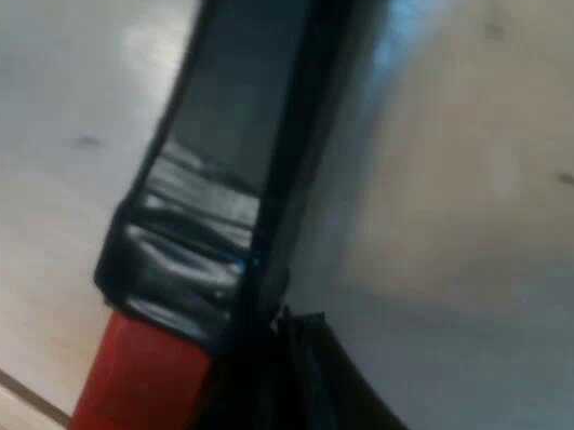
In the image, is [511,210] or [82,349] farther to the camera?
[82,349]

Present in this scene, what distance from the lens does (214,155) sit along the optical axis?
9.7 cm

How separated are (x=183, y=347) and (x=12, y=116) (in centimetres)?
5.9

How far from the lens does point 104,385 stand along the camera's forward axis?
108 mm

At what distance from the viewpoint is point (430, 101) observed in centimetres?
10.5

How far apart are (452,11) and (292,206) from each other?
1.48 inches

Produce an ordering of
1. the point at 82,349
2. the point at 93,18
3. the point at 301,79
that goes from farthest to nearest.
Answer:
the point at 82,349, the point at 93,18, the point at 301,79

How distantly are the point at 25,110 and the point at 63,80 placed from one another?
1.1 cm

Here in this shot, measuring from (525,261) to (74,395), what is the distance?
0.096 m

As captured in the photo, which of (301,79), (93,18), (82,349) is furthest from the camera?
(82,349)

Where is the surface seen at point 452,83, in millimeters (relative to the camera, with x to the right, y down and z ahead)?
(25, -20, 103)

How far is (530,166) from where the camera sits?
104 mm

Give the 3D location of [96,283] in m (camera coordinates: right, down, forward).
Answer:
(-0.031, 0.011, 0.106)

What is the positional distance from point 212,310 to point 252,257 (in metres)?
0.011

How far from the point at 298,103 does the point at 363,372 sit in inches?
2.12

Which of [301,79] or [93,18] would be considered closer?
[301,79]

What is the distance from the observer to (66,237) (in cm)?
13.1

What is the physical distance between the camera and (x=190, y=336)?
10.1 cm

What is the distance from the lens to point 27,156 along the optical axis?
5.05 inches

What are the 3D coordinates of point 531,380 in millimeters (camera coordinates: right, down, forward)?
(41, 28, 113)

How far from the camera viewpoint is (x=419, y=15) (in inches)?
4.01

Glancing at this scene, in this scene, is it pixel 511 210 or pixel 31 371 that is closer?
pixel 511 210

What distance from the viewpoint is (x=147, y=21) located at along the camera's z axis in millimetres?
114
